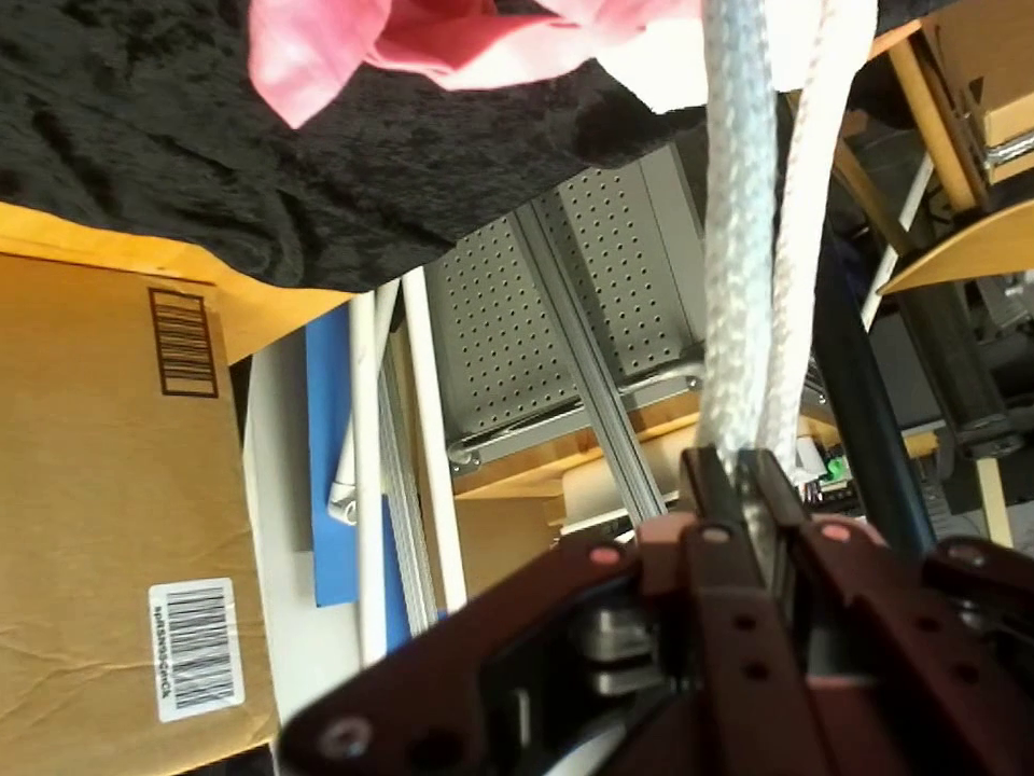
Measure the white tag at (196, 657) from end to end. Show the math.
Physical size ≈ 7.7 cm
Edges: (188, 581), (202, 712)
Apparent size = √((202 - 188)² + (712 - 581)²) = 132 px
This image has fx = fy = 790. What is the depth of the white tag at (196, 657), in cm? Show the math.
Distance = focal length × physical size / apparent size = 790 × 7.7 / 132 = 46.1 cm
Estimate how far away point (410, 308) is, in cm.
119.7
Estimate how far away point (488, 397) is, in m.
1.234
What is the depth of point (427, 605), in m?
1.354
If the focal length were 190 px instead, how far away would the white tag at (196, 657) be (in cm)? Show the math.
Distance = focal length × physical size / apparent size = 190 × 7.7 / 132 = 11.1 cm
